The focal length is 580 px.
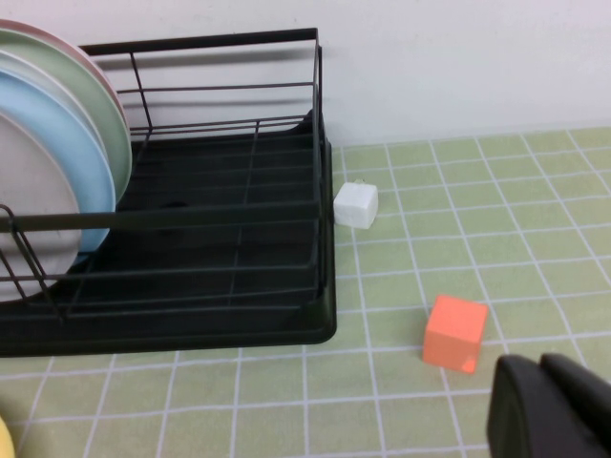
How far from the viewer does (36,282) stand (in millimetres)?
484

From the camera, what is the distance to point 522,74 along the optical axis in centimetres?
67.9

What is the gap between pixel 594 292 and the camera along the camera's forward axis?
48.9 cm

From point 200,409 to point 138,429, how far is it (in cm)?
4.5

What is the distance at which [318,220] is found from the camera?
44.2cm

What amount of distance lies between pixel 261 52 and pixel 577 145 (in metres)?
0.376

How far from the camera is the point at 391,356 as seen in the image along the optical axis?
0.450m

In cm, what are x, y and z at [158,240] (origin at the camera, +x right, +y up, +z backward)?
(-14.3, 0.1, -56.8)

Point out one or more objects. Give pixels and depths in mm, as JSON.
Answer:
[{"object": "white cube", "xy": [355, 204], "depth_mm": 563}, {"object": "orange cube", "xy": [455, 332], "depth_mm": 410}]

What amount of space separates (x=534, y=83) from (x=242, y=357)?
47.9 cm

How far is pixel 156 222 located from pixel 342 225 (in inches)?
8.77

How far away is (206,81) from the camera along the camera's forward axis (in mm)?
685

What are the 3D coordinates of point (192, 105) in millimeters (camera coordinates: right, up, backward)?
(-136, 165, -706)

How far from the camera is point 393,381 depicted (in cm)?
43.3

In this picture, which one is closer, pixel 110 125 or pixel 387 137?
pixel 110 125

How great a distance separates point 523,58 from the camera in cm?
66.7

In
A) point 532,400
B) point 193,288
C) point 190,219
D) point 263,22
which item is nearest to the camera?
point 532,400
